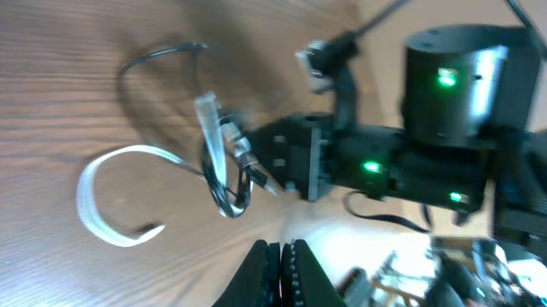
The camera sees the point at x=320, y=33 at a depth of 70.6 cm.
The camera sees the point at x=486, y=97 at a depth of 15.5 cm.
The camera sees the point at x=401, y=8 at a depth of 82.3 cm.
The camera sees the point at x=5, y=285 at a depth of 25.8 cm.
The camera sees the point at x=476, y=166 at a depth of 18.1 cm.
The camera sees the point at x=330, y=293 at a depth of 6.1 cm.
